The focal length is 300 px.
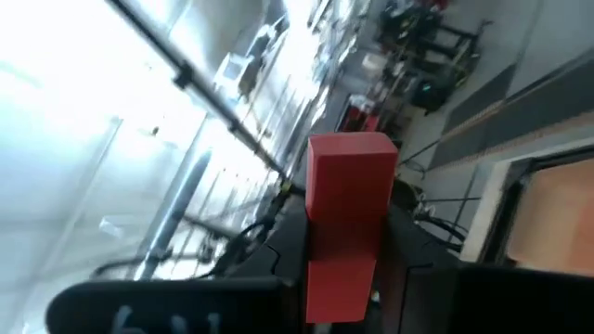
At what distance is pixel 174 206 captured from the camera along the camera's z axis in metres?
3.268

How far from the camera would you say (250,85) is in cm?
364.9

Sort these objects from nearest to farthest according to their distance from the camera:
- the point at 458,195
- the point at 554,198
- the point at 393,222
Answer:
the point at 393,222, the point at 554,198, the point at 458,195

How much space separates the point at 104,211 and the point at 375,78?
3.954 meters

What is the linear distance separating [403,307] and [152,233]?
3307 millimetres

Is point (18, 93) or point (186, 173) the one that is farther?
point (186, 173)

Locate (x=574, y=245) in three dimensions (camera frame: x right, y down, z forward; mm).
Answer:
(356, 99, 388)

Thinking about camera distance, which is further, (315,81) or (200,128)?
(315,81)

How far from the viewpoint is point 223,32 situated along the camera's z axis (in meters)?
3.182

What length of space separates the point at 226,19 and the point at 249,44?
1.469 ft

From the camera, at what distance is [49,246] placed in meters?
2.334

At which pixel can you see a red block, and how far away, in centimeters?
(350, 186), 9.0 centimeters

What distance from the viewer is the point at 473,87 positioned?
3635 mm

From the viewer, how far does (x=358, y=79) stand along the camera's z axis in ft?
15.599

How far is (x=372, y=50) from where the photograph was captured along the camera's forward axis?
455.1 cm

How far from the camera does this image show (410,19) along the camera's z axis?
13.877ft

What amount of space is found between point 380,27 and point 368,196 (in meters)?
4.962

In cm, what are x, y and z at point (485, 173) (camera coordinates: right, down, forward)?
(156.2, 3.1, 253.0)
